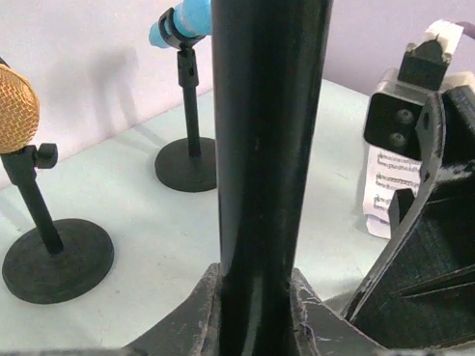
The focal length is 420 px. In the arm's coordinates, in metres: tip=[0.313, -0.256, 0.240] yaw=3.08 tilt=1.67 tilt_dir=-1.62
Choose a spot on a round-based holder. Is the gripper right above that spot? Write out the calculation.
Round-based holder: at (46, 278)
Spot straight below the gripper: below the image
Error right in the image ≈ -0.213 m
Error up in the image ≈ 0.168 m
Image right, in the arm's axes = (cos(yaw), sin(yaw)) = (cos(3.08), sin(3.08)) = (-0.998, 0.062)
Image up, in the arm's axes = (-sin(yaw), cos(yaw)) = (-0.062, -0.998)
Move = error right * image right + error up * image up = -0.213 * (-0.998, 0.062) + 0.168 * (-0.062, -0.998) = (0.202, -0.181) m
Target = tip + move = (0.313, -0.256) + (0.202, -0.181) = (0.515, -0.437) m
Length of the move = sqrt(0.202^2 + (-0.181)^2) = 0.271 m
Lined up (within 0.02 m)? 0.271 >= 0.02, so no
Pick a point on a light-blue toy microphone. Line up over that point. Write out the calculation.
Light-blue toy microphone: at (191, 12)
Spot straight below the gripper: below the image
Error right in the image ≈ -0.068 m
Error up in the image ≈ 0.315 m
Image right, in the arm's axes = (cos(yaw), sin(yaw)) = (cos(3.08), sin(3.08)) = (-0.998, 0.062)
Image up, in the arm's axes = (-sin(yaw), cos(yaw)) = (-0.062, -0.998)
Move = error right * image right + error up * image up = -0.068 * (-0.998, 0.062) + 0.315 * (-0.062, -0.998) = (0.048, -0.319) m
Target = tip + move = (0.313, -0.256) + (0.048, -0.319) = (0.361, -0.575) m
Length of the move = sqrt(0.048^2 + (-0.319)^2) = 0.323 m
Lined up to begin with (within 0.02 m)? 0.323 >= 0.02, so no
